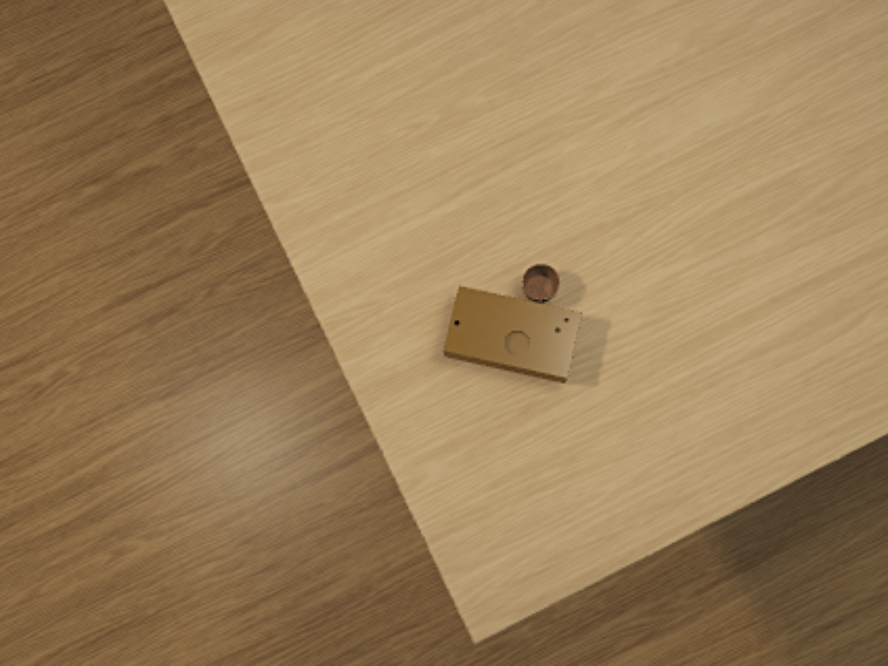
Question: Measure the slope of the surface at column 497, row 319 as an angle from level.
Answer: 0°

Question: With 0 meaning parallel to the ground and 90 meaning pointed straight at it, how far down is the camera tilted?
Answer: 77°

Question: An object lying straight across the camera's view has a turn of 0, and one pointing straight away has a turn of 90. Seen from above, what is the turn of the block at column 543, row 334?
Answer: 13°

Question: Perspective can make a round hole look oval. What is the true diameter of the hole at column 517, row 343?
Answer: 3.1 centimeters

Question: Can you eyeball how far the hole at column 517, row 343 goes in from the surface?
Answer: 0.6 centimeters

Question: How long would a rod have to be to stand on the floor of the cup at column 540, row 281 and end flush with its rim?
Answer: 3.1 centimeters

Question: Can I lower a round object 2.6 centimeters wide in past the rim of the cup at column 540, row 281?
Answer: yep

